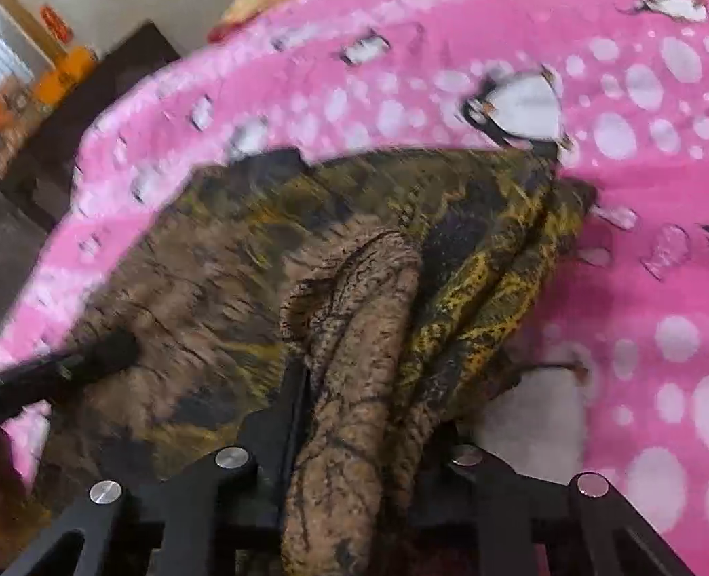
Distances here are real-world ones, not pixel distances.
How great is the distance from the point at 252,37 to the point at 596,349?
16.35 inches

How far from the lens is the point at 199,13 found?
4.406 feet

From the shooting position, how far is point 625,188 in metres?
0.126

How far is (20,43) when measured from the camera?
60.01 inches

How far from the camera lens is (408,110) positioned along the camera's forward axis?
0.195 meters

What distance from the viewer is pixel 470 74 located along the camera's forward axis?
18.4cm

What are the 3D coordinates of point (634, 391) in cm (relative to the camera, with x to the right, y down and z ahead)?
(7.9, 3.0, 9.6)

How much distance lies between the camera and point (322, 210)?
0.577 ft

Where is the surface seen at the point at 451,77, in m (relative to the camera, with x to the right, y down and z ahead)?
(0.050, -0.106, 0.189)

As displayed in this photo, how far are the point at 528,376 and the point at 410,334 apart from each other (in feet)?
0.157

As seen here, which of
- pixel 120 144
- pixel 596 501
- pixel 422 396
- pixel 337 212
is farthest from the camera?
pixel 120 144

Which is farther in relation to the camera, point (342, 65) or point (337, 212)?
point (342, 65)

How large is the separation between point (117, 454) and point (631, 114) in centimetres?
25.5

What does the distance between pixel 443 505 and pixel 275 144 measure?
0.236 metres

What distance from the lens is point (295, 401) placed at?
0.311 feet

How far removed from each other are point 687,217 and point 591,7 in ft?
0.444

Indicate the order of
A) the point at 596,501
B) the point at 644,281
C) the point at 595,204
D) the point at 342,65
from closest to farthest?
the point at 596,501 → the point at 644,281 → the point at 595,204 → the point at 342,65

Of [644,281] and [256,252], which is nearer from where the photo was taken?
[644,281]

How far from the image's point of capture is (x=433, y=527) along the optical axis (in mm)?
65

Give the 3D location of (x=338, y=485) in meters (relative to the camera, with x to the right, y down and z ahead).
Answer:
(-0.003, 0.035, 0.069)

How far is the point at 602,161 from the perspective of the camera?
5.38 inches

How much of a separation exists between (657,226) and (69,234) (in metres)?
0.618

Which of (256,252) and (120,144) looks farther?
(120,144)
